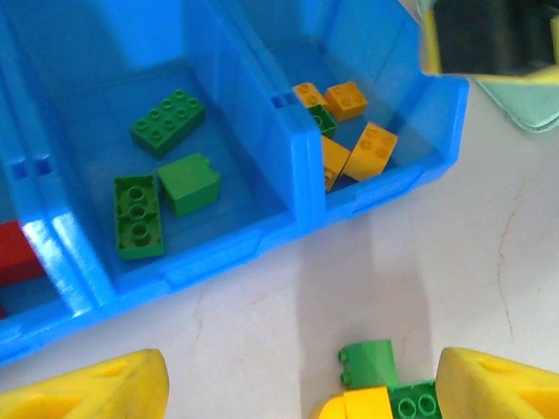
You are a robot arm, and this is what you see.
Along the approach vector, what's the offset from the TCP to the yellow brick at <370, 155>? 0.267m
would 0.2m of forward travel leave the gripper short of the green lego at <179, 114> yes
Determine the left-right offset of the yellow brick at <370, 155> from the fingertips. 0.063m right
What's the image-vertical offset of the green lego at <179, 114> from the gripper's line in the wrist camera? 0.010m up
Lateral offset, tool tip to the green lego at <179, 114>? 0.107m left
